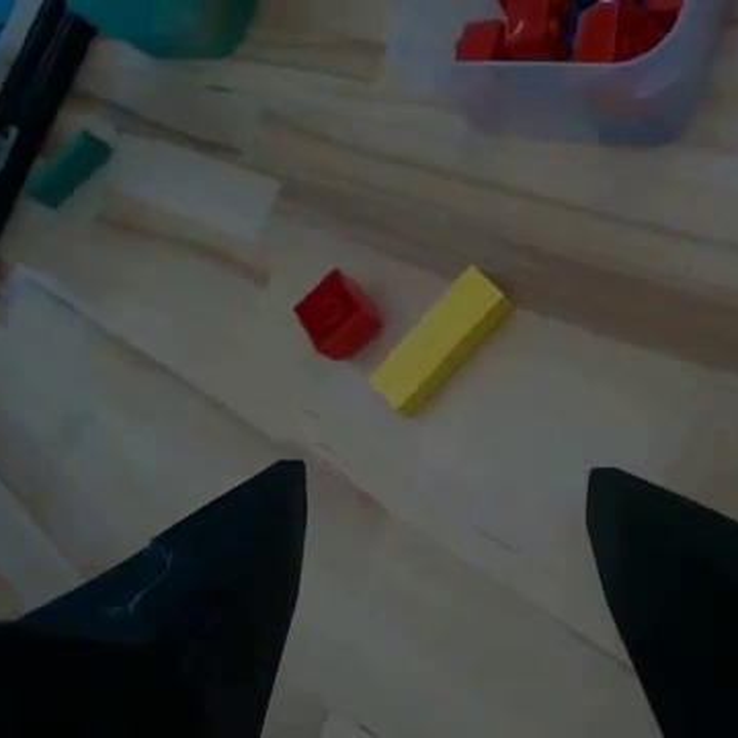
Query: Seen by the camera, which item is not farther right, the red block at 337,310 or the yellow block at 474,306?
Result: The red block
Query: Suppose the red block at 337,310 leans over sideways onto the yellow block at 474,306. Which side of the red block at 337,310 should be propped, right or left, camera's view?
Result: Right
